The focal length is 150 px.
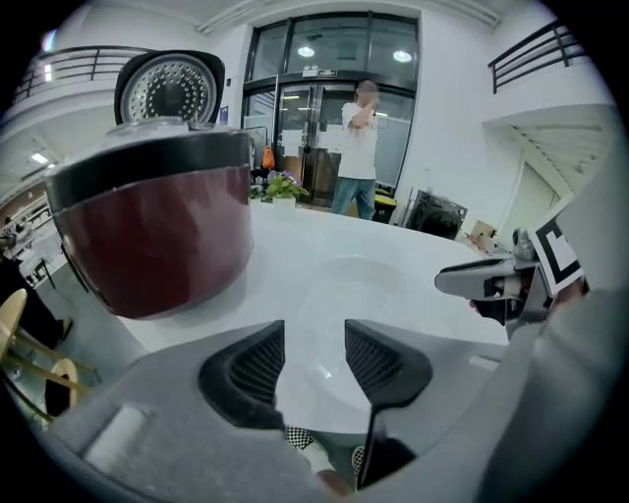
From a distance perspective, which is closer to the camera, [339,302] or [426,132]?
[339,302]

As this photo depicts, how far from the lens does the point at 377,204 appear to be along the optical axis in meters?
2.13

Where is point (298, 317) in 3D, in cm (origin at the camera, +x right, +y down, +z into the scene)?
(-2.1, 9.6, 20.0)

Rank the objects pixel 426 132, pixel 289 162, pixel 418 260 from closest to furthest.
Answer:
pixel 418 260 → pixel 426 132 → pixel 289 162

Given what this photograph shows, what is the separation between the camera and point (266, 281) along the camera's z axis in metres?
0.25

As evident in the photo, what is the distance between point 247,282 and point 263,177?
3.02 metres

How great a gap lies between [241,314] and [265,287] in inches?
2.39

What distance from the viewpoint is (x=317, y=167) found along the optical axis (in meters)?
2.71

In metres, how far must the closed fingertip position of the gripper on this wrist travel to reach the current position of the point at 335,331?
0.10

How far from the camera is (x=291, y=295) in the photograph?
0.23 m

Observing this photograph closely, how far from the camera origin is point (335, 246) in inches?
14.54

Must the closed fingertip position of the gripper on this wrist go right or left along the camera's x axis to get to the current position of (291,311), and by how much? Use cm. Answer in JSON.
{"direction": "left", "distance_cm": 3.9}

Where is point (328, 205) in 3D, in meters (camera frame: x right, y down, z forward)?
(0.336, -0.941, 3.020)

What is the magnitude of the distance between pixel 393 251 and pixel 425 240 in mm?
224

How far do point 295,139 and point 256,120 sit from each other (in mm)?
1120

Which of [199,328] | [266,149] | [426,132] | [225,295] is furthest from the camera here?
[266,149]

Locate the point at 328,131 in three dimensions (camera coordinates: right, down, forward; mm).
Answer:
(296, -2207, 2289)

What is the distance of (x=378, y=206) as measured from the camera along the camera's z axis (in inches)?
84.41

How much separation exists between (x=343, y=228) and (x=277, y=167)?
10.371 ft

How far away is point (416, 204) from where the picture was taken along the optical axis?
6.015 ft

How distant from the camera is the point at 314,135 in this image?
2381mm

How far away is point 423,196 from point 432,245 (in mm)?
1725

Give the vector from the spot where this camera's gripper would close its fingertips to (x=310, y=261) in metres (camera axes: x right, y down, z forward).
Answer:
(-0.014, -0.030, 0.195)

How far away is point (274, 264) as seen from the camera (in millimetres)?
285

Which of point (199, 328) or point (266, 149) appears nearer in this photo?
point (199, 328)

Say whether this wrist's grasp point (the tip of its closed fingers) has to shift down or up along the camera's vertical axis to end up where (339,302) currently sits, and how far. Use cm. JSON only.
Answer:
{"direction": "down", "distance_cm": 3.1}

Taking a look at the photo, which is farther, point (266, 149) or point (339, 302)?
point (266, 149)
